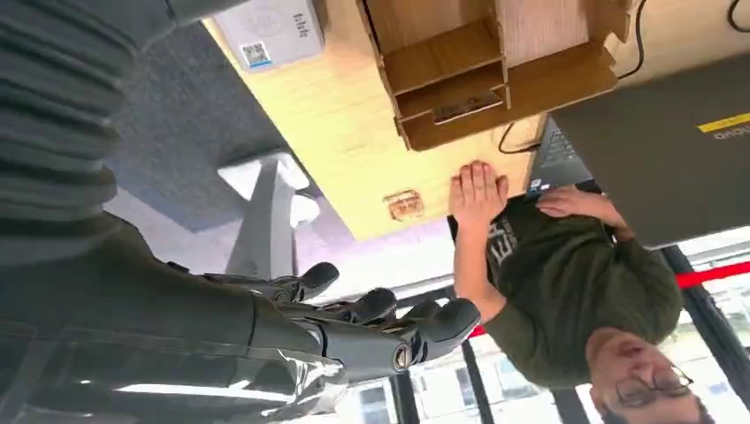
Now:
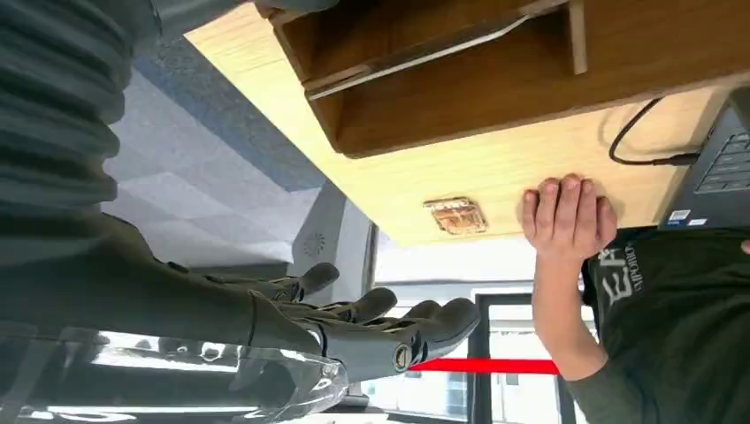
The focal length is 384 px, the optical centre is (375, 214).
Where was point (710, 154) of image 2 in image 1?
[545, 143]
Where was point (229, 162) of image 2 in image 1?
[126, 210]
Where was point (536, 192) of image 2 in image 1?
[458, 176]
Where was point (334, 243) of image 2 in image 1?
[268, 267]
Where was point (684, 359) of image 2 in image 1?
[552, 286]
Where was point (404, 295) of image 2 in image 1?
hidden
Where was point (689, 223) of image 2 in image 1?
[541, 187]
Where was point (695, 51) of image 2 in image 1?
[543, 99]
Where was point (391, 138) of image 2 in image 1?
[437, 138]
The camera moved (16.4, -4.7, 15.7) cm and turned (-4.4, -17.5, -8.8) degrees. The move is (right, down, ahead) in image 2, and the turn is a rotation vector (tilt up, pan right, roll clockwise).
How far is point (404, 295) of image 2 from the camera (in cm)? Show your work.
In image 1: hidden, so can't triangulate
Depth by eye ~ 322.9 cm
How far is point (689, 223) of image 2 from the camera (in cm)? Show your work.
In image 1: (541, 187)
Lens distortion: small
With the camera's turn undone = (541, 187) rotated by (4.4, 17.5, 8.8) degrees = (714, 190)
Shift in y = 190 - 223 = -33 px
Pixels from centre = 190 - 214 = -24 px
Depth = (focal length * move down - pixels from centre * move ahead) / shift = (384 * (-4.7) - (-24) * 15.7) / (-33) = (-1804.8 - (-376.8)) / (-33) = -1428 / (-33) = 43.3 cm
